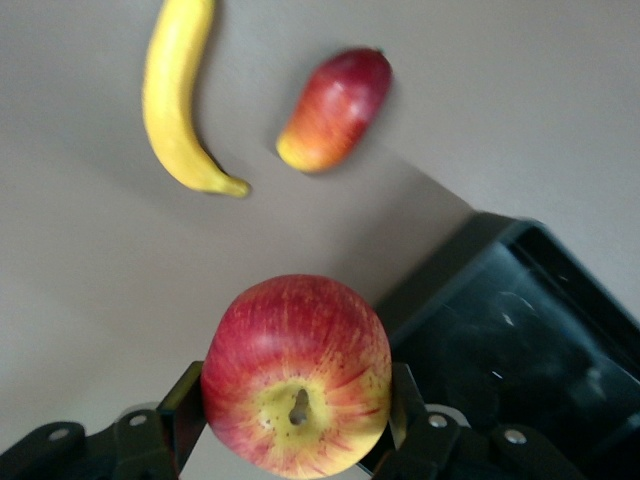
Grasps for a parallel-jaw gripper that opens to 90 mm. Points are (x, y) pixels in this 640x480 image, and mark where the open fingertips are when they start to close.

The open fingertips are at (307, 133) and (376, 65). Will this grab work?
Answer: No

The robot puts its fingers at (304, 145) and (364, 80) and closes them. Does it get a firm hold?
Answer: No

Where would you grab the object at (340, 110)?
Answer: [[292, 87], [375, 135]]

